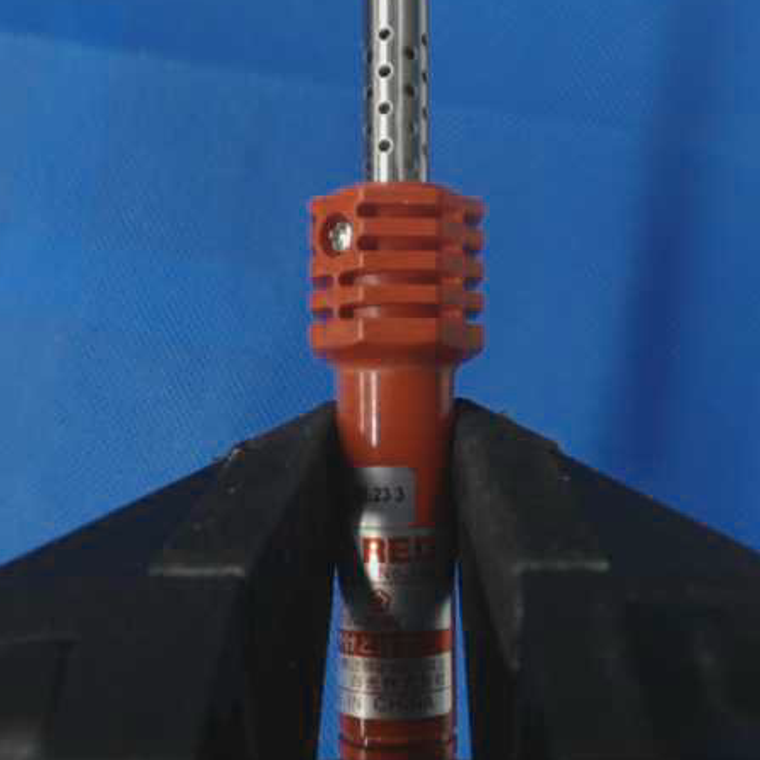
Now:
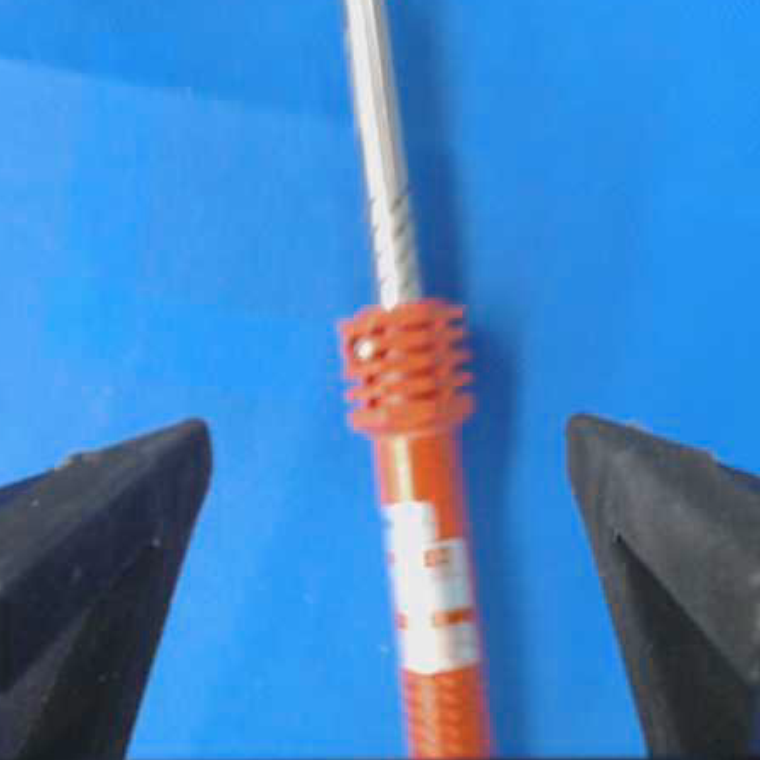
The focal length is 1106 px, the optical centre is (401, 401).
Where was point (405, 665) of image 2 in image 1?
moved
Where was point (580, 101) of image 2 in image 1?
[523, 50]
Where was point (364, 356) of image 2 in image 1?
moved
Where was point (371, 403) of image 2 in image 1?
moved
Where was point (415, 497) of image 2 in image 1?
moved
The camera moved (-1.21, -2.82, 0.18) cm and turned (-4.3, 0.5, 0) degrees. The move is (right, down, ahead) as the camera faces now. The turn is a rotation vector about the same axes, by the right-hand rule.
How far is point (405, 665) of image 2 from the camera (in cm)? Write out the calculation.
Match in image 1: it moved, so can't triangulate
Estimated depth ≈ 19.6 cm
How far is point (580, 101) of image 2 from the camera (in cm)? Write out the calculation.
Match in image 1: (523, 50)
Lens distortion: small
Corrected for the turn = (523, 50) rotated by (4.3, -0.5, 0) degrees = (516, -43)
Parallax in y = -43 - 101 = -144 px
Pixels from centre = -43 - 401 = -444 px
Depth = (focal length · move down - pixels from centre · move ahead) / parallax = (1106 · (-2.82) - (-444) · 0.18) / (-144) = (-3118.92 - (-79.92)) / (-144) = -3039 / (-144) = 21.1 cm
